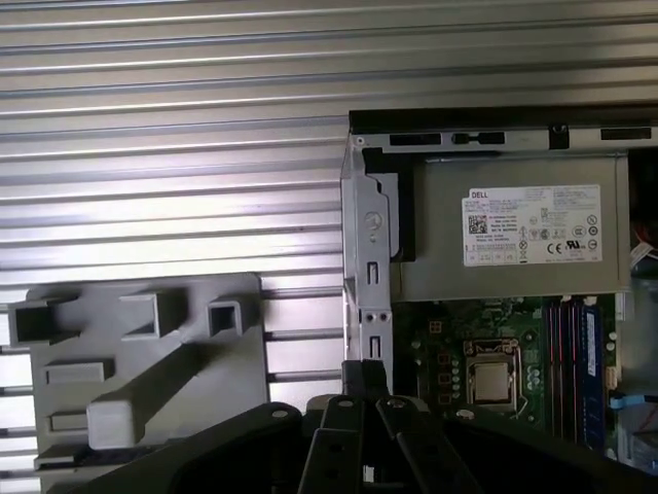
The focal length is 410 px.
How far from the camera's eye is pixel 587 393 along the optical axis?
35.3cm

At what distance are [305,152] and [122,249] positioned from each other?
0.638 feet

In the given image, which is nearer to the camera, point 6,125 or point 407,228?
point 407,228

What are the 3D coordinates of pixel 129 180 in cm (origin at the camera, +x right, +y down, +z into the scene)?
(-18.8, -6.6, 37.9)

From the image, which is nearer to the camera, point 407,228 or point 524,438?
point 524,438

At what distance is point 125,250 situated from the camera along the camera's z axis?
0.38m

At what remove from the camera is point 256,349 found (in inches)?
14.85

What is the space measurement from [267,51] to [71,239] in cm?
25.5

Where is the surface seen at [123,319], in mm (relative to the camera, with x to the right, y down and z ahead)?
(-191, 63, 374)

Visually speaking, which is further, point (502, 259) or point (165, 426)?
point (165, 426)

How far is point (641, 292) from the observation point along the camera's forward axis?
375 millimetres

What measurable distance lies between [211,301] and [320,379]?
125 millimetres

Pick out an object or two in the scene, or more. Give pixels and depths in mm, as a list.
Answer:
- processor socket [492,378]: 364 mm

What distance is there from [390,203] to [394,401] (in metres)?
0.11

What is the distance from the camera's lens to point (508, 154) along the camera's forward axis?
21.9cm

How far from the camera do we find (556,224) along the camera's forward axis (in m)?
0.22

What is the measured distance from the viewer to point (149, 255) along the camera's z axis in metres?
0.38

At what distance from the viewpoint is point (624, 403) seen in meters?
0.35
